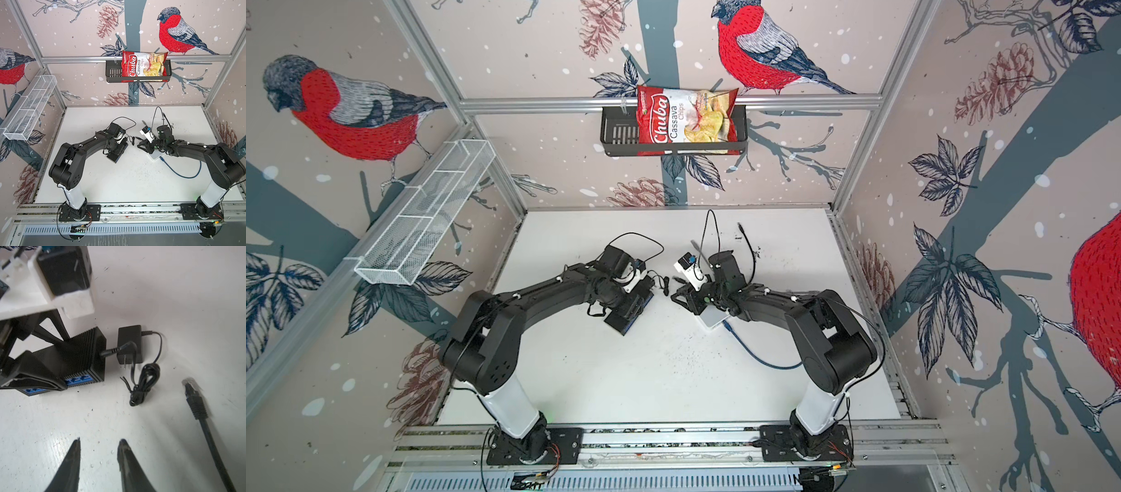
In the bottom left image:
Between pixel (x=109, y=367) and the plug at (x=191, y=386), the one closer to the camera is the plug at (x=191, y=386).
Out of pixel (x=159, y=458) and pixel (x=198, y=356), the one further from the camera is pixel (x=198, y=356).
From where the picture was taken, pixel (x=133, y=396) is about 177 mm away.
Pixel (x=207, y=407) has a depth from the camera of 174 mm.
